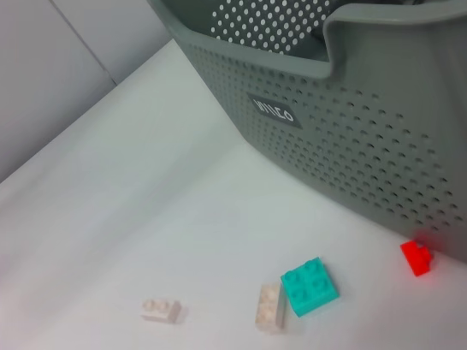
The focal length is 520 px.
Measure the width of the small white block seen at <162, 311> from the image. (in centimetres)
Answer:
1.9 centimetres wide.
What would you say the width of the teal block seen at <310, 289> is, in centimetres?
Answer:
It measures about 3.1 centimetres.
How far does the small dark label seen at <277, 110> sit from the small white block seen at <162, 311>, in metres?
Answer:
roughly 0.195 metres
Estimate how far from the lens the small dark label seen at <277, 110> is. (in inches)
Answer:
Depth: 13.8 inches.
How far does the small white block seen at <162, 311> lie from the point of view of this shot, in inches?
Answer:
About 16.8 inches.
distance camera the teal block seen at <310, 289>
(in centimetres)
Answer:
Its depth is about 35.6 centimetres.
